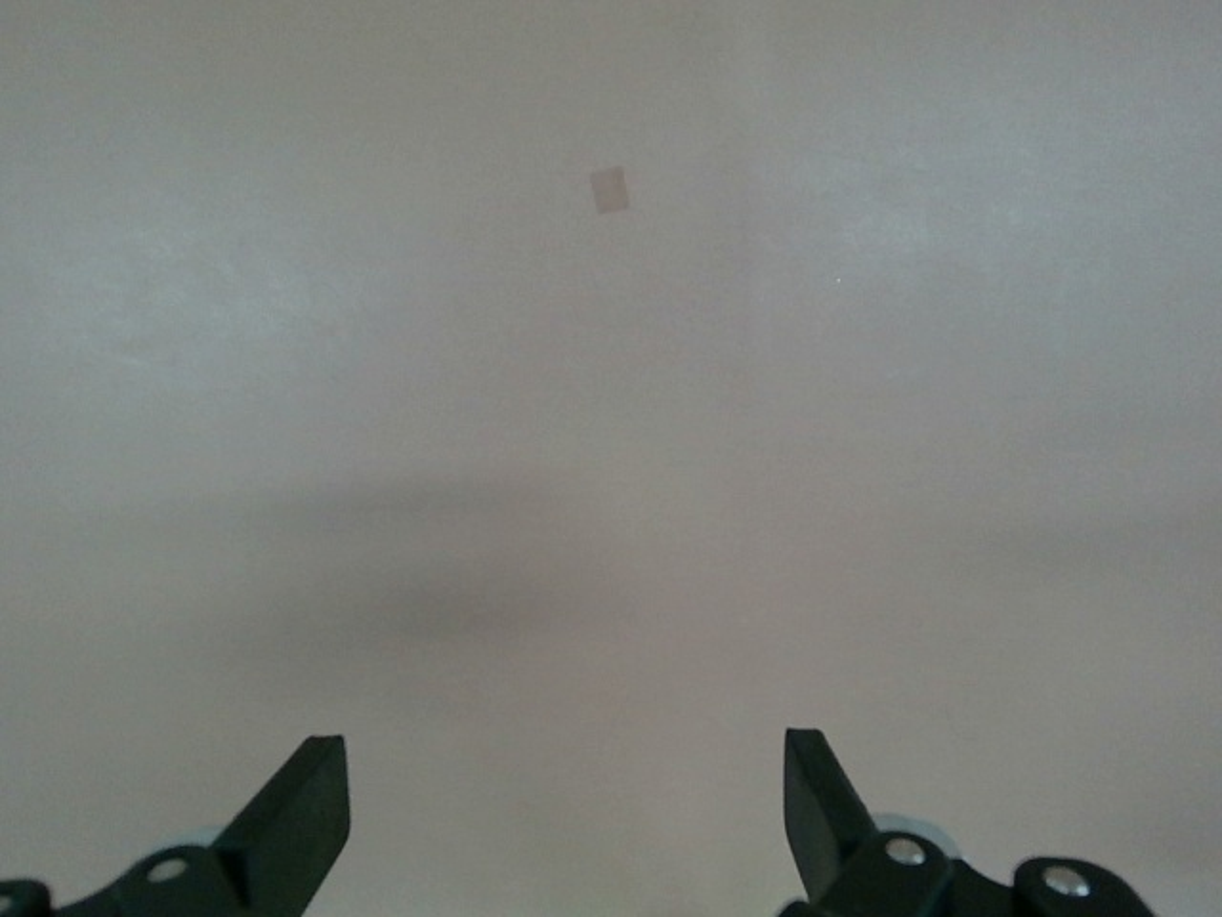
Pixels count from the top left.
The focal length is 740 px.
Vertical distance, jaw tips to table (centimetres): 40.7
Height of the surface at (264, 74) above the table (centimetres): 0.0
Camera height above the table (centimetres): 55.5
